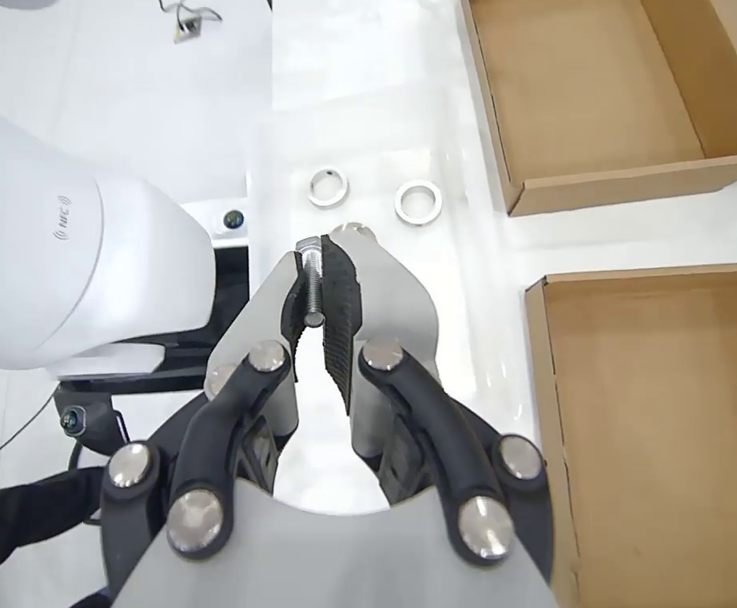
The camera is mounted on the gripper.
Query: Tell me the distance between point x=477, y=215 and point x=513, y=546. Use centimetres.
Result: about 37.5 cm
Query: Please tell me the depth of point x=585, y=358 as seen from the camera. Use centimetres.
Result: about 36.5 cm
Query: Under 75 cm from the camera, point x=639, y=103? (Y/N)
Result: Y
